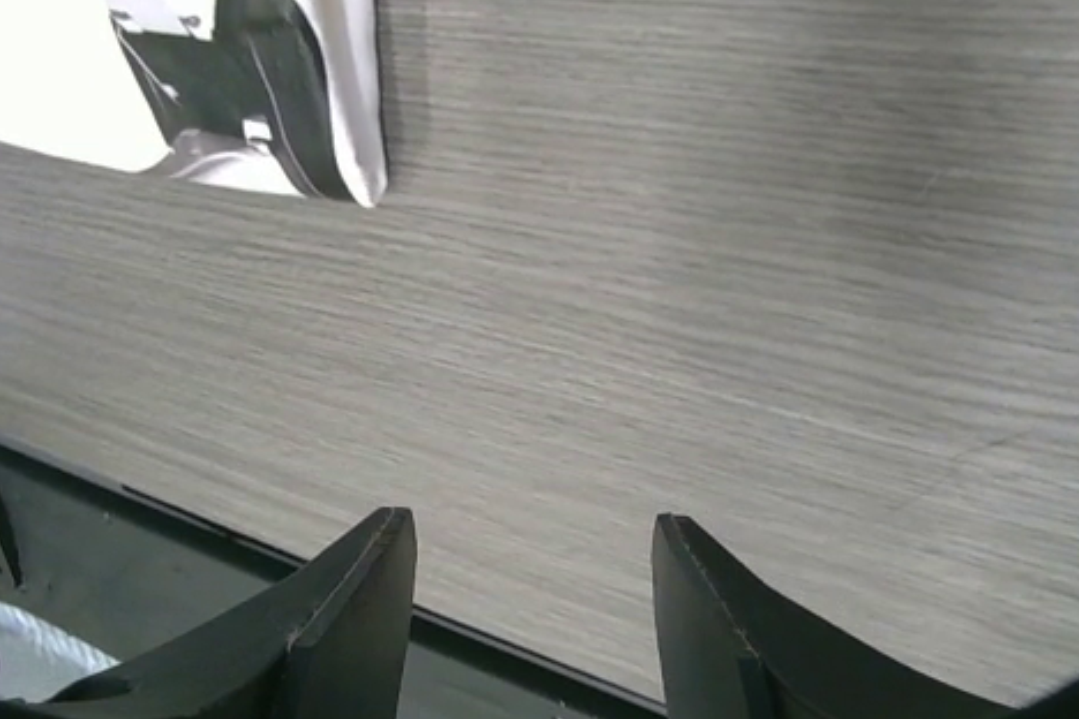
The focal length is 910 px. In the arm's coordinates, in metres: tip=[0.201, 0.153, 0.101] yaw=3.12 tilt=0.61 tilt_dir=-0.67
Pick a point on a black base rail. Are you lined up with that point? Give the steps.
Black base rail: at (496, 715)
Going straight down, the gripper lands at: (715, 328)
Gap right in the image ≈ -0.067 m
Gap up in the image ≈ -0.172 m
Image right, in the arm's axes = (cos(yaw), sin(yaw)) = (cos(3.12), sin(3.12)) = (-1.000, 0.022)
Image up, in the arm's axes = (-sin(yaw), cos(yaw)) = (-0.022, -1.000)
Move = gap right × image right + gap up × image up = -0.067 × (-1.000, 0.022) + (-0.172) × (-0.022, -1.000) = (0.071, 0.171) m
New position = tip + move = (0.201, 0.153) + (0.071, 0.171) = (0.272, 0.324) m
Distance to move = √(0.071² + 0.171²) = 0.185 m
Lined up (within 0.02 m)? 0.185 ≥ 0.02, so no
